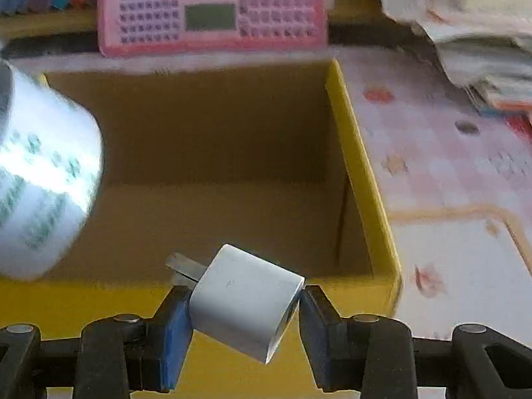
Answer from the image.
- With fingers that open to 5 cm, is the small white block at (243, 301) narrow enough for the gripper to close around it? Format: JSON
- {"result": true}
- Imagine the robot picked up the small white block at (243, 301) and placed it at the yellow cardboard box at (253, 160). Would it have moved the object closer to the camera or farther from the camera? Format: JSON
- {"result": "farther"}
- Which way does the small white block at (243, 301) have to go in the picture to reach the yellow cardboard box at (253, 160)? Up or down? Format: JSON
- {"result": "up"}
